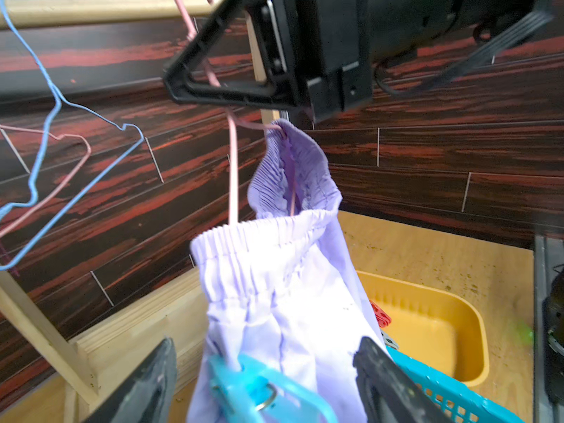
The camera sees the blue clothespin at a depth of 82 millimeters.
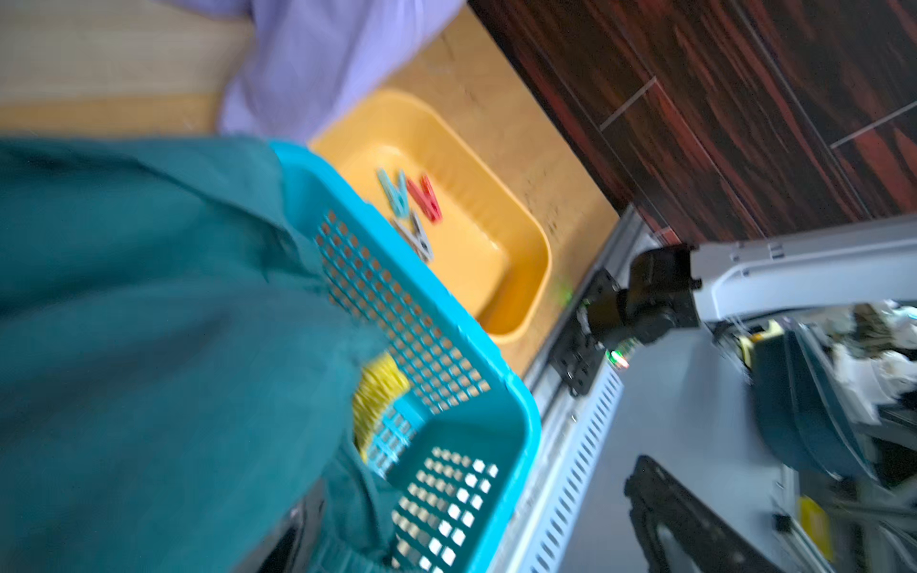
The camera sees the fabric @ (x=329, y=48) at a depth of 214 millimeters.
